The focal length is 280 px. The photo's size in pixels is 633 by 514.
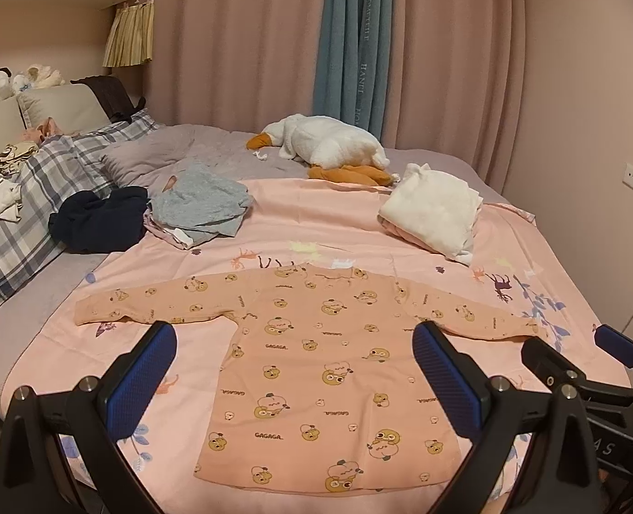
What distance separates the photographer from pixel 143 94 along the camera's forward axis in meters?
1.217

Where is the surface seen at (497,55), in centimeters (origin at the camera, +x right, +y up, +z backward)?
(111.4, 116.9, -109.2)

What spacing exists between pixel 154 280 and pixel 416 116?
1.462 m

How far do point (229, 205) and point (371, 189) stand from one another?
1.393ft

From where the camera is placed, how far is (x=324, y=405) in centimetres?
35.5

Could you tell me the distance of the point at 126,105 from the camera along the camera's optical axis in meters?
1.010

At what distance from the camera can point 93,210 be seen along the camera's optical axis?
56.4 cm

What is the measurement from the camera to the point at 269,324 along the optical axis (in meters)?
0.477

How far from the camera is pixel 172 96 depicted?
49.64 inches

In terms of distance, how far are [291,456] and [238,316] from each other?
0.877 ft

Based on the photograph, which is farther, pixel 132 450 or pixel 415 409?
pixel 415 409

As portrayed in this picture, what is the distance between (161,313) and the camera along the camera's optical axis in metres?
0.453

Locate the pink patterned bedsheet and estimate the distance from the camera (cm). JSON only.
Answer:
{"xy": [343, 218], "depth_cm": 78.7}

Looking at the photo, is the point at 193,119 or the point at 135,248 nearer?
the point at 135,248

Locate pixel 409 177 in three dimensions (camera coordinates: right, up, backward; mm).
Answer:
(277, 231, -778)

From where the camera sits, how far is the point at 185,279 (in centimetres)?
54.1

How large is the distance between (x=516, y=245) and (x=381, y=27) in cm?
120.3

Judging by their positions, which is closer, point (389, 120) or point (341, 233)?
point (341, 233)
